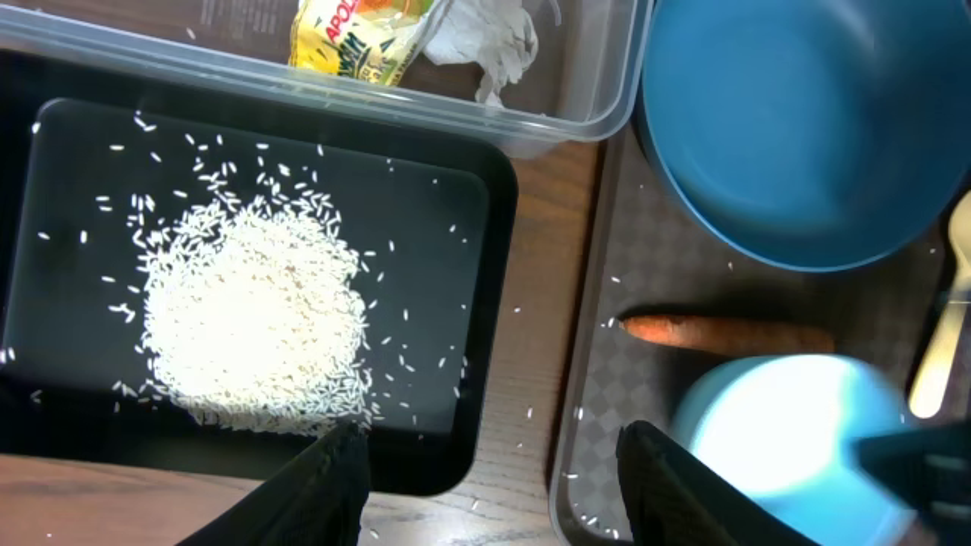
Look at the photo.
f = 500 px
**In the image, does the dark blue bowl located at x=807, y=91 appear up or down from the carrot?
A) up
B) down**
A)

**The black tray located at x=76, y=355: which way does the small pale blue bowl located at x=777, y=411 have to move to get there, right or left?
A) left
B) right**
A)

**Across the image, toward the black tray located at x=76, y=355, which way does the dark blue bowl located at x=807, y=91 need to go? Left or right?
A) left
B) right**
A)

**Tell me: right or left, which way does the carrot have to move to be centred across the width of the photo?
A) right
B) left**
B)

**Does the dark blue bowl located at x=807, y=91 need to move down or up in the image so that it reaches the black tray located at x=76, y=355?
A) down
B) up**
A)

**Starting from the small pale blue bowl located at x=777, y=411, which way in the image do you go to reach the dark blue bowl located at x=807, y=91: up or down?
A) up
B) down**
A)

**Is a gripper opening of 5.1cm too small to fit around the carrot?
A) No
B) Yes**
A)

